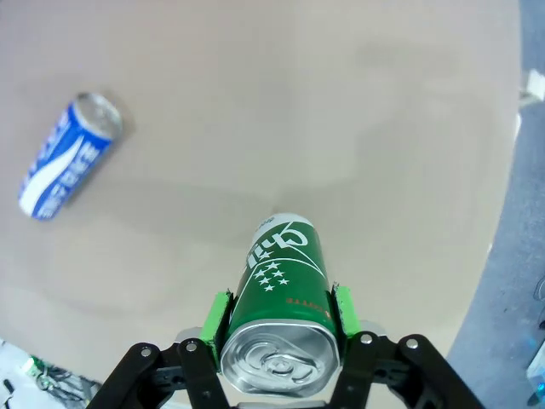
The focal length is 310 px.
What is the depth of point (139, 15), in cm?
21.3
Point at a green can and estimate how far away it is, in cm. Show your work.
Pixel: (281, 264)
Opposite edges: (235, 305), (331, 305)
Size in pixels = 331 − 235 = 96 px
True size ≈ 3.9 cm
Distance from the camera = focal length × true size / size in pixels = 310 × 3.9 / 96 = 12.6 cm
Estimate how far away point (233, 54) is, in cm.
21.9
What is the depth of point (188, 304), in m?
0.31
